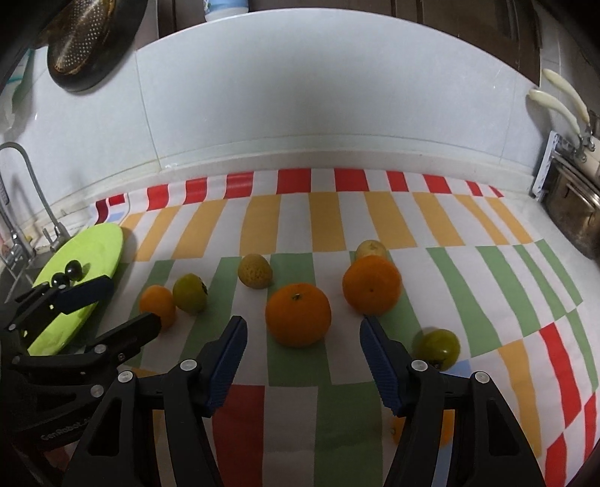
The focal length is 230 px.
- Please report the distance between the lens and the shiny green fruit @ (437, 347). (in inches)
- 4.5 in.
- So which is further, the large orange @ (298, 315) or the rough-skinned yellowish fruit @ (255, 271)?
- The rough-skinned yellowish fruit.
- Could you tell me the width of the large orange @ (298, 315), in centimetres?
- 4.0 cm.
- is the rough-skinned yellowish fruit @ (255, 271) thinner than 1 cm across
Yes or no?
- No.
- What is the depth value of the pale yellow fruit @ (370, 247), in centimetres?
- 16.9 cm.
